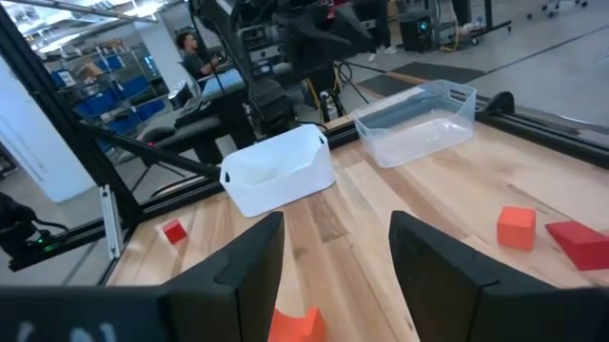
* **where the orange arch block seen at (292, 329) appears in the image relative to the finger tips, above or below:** below
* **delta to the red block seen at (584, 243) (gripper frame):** 244 mm to the right, 103 mm down, 145 mm forward
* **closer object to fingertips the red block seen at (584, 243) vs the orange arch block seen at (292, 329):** orange arch block
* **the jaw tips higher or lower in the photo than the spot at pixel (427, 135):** lower
